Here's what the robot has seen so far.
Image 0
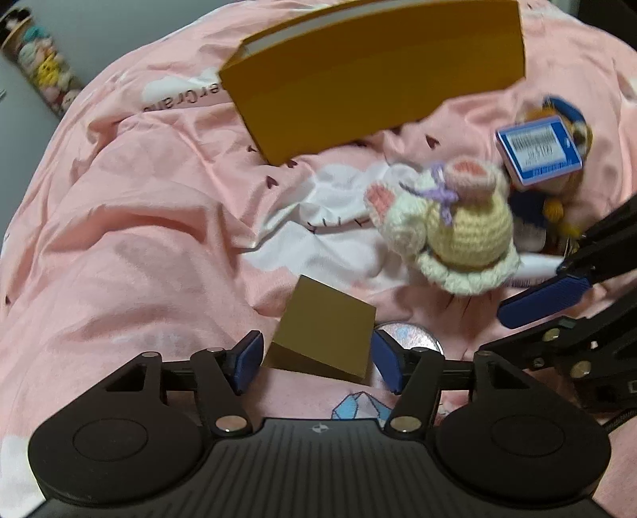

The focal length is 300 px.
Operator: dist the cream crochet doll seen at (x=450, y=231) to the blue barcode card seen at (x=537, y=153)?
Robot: Roughly 0.085 metres in a straight line.
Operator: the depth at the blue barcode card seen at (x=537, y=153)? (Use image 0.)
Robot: Estimated at 0.138 metres.
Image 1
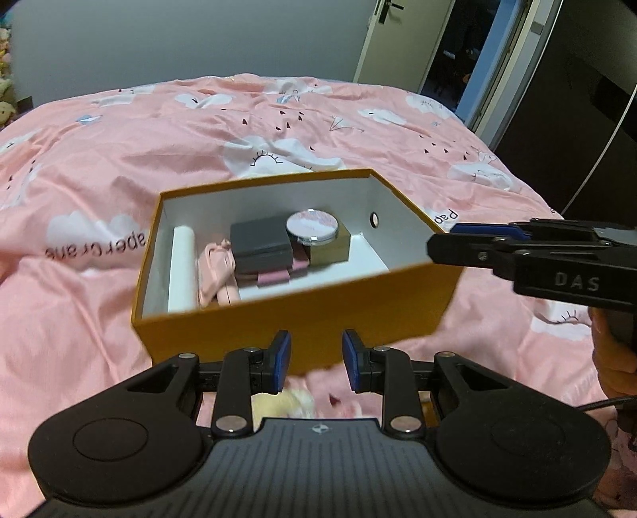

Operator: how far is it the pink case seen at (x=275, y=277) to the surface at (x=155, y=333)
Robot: 0.182 metres
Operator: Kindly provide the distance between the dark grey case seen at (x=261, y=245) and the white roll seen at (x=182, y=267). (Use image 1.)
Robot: Somewhere around 0.093 metres.
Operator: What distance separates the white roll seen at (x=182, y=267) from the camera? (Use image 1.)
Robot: About 0.288 metres.
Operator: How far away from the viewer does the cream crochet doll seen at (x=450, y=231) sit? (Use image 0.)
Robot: Looks like 0.143 metres.
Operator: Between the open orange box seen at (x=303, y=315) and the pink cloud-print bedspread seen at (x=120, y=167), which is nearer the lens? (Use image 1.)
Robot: It looks like the open orange box is nearer.
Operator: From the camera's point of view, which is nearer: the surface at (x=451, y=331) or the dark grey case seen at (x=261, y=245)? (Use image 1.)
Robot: the surface at (x=451, y=331)
